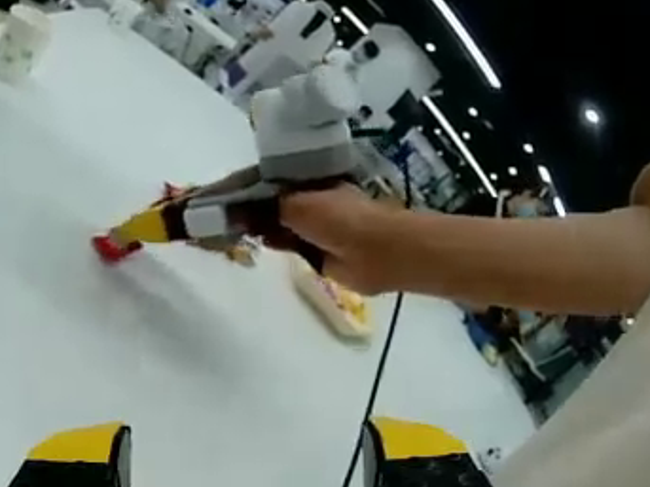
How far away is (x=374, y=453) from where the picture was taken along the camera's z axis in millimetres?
91

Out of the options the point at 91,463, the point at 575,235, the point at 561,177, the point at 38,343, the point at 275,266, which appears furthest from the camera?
the point at 561,177

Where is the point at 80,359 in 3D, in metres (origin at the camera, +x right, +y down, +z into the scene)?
(-0.162, 0.081, 0.228)

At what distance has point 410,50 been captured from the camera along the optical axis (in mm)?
5235

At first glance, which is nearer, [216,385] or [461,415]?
[216,385]

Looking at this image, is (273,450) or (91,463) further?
(273,450)

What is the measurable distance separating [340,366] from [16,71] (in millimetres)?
562

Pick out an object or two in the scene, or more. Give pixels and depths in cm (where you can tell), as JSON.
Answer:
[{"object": "small cup", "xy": [19, 40], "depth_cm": 31.5}, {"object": "cable", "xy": [372, 398]}]

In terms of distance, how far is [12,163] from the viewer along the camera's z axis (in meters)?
0.28

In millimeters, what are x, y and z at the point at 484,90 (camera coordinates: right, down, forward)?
(2342, -2098, 5108)

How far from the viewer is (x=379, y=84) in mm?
4933

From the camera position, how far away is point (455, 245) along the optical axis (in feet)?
0.87

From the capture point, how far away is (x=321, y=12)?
2.20 metres

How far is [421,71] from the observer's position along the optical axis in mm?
5315

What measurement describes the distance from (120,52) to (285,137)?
698mm

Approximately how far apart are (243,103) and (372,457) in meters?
1.90

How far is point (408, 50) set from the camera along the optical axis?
206.27 inches

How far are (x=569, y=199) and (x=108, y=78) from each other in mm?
5724
